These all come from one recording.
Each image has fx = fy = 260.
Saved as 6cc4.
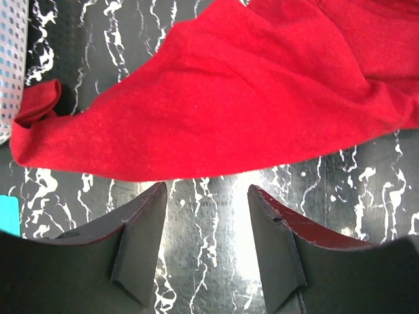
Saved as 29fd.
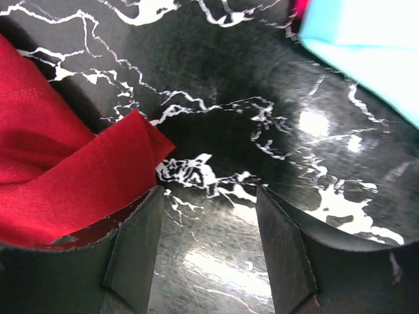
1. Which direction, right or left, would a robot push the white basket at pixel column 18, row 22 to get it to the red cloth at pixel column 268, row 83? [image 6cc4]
right
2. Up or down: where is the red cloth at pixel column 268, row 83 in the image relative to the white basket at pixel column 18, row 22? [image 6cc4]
down
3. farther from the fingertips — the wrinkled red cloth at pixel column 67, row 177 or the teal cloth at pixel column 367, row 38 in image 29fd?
teal cloth
